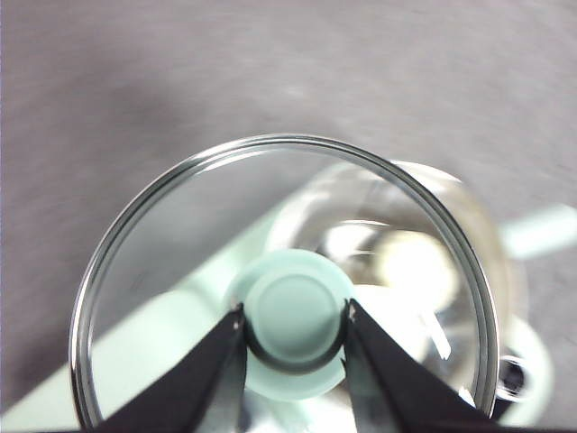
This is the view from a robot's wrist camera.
Q: Figure out whether the spot at pixel (x=37, y=68) or the spot at pixel (x=223, y=334) is nearer the camera. Return JSON.
A: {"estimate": "spot at pixel (x=223, y=334)"}
Q: Checking: how far is the spot at pixel (x=168, y=418) from my camera right now (m)? Return JSON.
A: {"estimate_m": 0.070}
Q: In this picture, how far from the camera is the spot at pixel (x=126, y=58) (m)? Return JSON.
A: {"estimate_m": 0.412}
